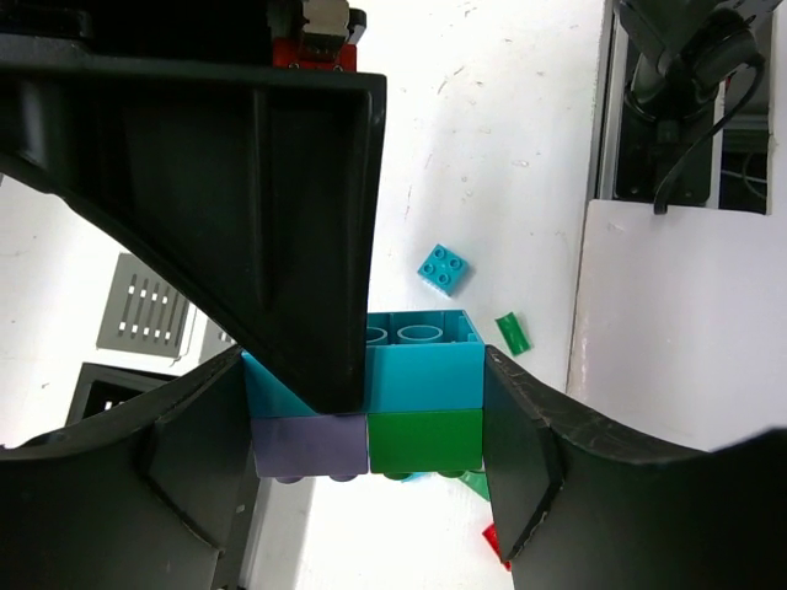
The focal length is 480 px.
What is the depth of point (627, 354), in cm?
37.5
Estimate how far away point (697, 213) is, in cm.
38.2
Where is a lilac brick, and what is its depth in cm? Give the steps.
Pixel: (310, 445)
Opposite edges: (254, 447), (367, 445)
Apparent span = √((367 − 254)² + (447 − 445)²) = 113 px
True span ≈ 3.1 cm
Distance from the camera = focal length × true span / apparent span = 480 × 3.1 / 113 = 13.2 cm
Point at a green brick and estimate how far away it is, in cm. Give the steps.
Pixel: (419, 441)
Opposite edges: (368, 444), (481, 439)
Apparent span = √((481 − 368)² + (444 − 439)²) = 113 px
True span ≈ 3.1 cm
Distance from the camera = focal length × true span / apparent span = 480 × 3.1 / 113 = 13.2 cm
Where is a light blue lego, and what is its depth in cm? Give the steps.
Pixel: (444, 269)
Opposite edges: (427, 258), (461, 281)
Apparent span = √((461 − 427)² + (281 − 258)²) = 41 px
True span ≈ 3.5 cm
Distance from the camera = focal length × true span / apparent span = 480 × 3.5 / 41 = 41.0 cm
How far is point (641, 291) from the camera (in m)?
0.382
